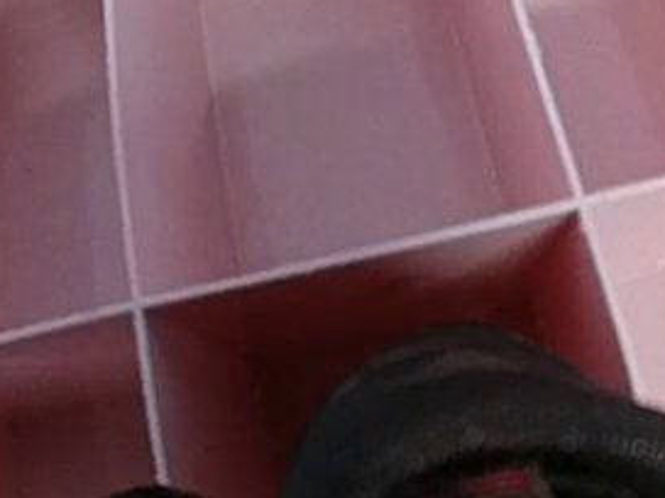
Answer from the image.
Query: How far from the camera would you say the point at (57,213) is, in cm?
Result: 19.8
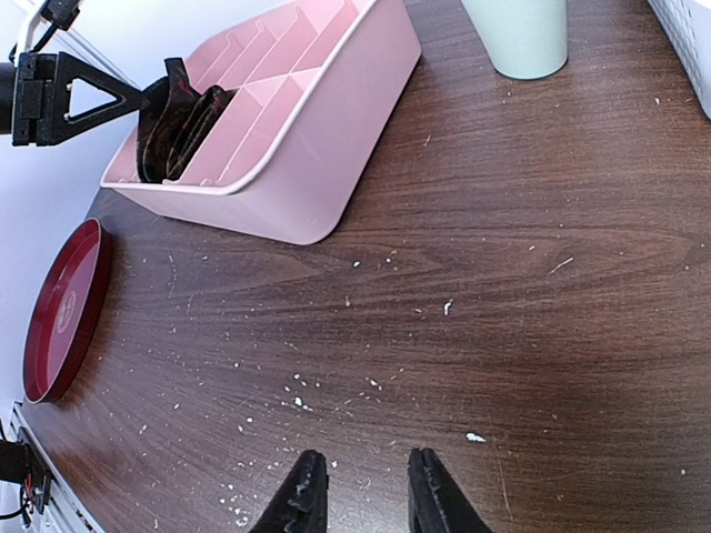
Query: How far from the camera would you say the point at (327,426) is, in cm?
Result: 19.5
